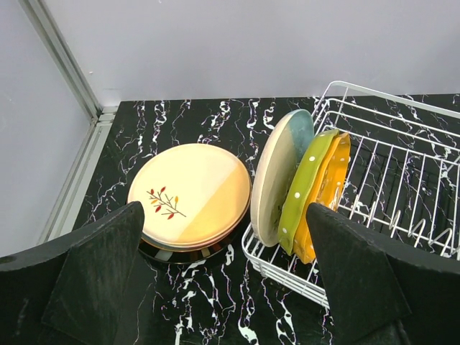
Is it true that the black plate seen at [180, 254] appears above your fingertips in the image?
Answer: No.
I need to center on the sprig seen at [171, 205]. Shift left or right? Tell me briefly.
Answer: Confirmed: left.
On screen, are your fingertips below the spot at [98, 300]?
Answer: No.
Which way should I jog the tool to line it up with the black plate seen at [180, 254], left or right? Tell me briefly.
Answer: Left, judging by the image.
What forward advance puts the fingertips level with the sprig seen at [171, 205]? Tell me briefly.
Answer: 17.9 centimetres along the approach axis.
